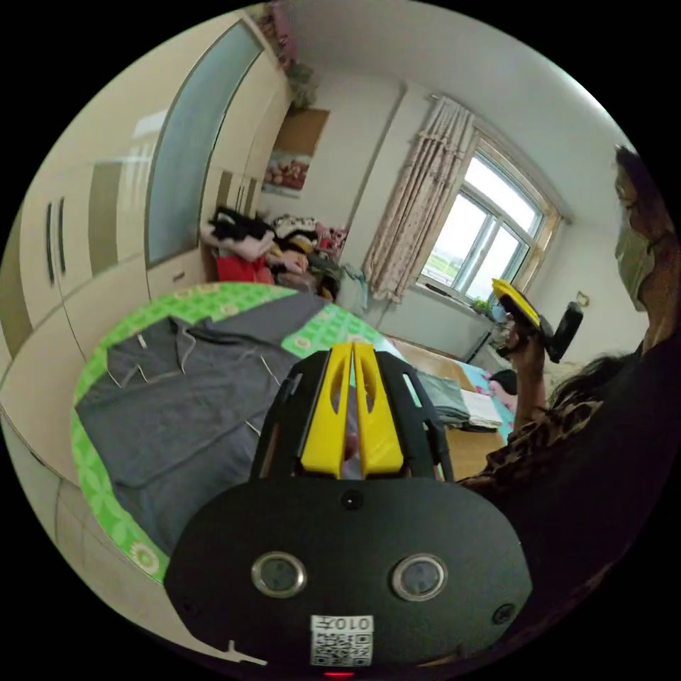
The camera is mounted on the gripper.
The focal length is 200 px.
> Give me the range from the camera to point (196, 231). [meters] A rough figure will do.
Around 0.96 meters
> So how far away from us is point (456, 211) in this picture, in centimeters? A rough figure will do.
Around 207 centimeters
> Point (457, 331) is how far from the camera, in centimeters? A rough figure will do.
Around 281 centimeters
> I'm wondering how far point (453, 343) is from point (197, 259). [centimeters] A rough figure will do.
Around 341 centimeters
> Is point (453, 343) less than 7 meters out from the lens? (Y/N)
Y
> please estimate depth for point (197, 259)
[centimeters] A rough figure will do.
Around 108 centimeters
